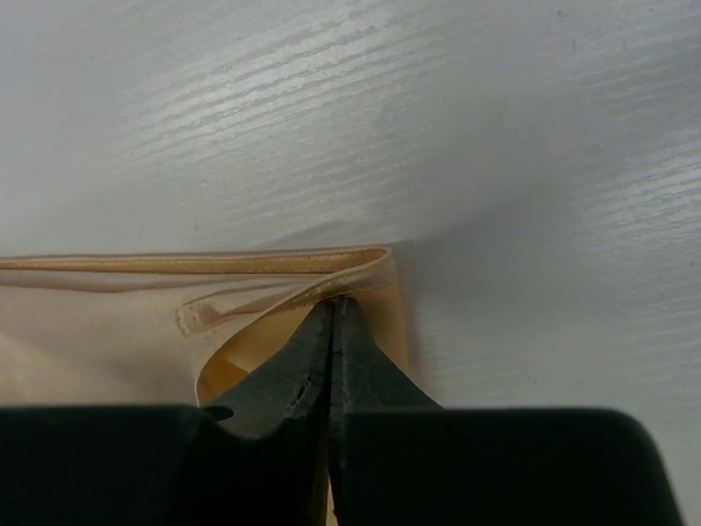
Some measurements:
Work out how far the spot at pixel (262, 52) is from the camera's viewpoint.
141 millimeters
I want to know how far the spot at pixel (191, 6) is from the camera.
140 millimeters
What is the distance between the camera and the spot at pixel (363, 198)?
151 millimeters
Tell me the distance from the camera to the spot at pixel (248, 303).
169 millimeters
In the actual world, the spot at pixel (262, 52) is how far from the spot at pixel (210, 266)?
67 millimeters
